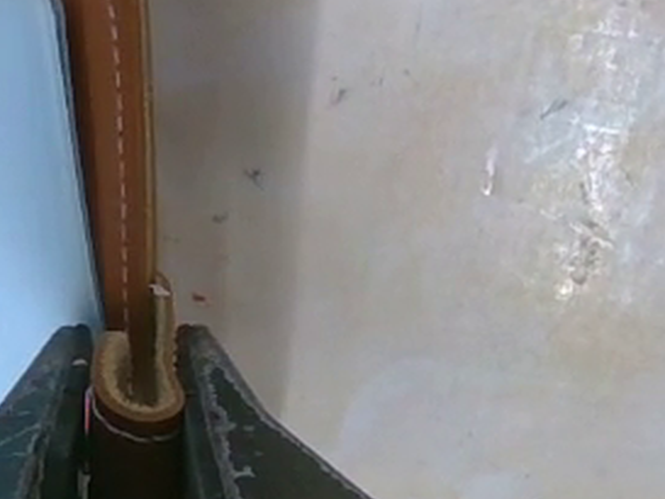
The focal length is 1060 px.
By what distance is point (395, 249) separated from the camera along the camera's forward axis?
0.168m

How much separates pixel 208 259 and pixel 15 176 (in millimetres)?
34

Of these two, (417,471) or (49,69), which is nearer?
(49,69)

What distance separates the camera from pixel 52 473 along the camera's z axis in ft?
0.308

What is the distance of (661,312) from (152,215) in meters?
0.079

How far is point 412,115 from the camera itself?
0.161m

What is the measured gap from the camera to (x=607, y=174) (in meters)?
0.164

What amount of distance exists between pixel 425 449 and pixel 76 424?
0.082 m

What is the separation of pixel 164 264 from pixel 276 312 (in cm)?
2.0

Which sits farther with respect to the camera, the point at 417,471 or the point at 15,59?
the point at 417,471

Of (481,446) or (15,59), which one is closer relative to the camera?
(15,59)

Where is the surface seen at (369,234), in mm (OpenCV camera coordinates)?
(5, -2, 167)

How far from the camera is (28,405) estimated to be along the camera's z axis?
0.107m

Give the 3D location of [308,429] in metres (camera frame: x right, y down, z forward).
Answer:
(-0.005, 0.030, 0.178)

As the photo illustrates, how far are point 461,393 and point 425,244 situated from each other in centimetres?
2.6

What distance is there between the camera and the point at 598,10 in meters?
0.156

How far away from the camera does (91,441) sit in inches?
4.58

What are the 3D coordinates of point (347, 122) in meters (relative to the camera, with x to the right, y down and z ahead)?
(0.002, -0.019, 0.161)

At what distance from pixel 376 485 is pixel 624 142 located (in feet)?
0.224

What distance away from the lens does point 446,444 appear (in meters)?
0.179

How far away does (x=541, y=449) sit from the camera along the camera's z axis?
17.9 cm
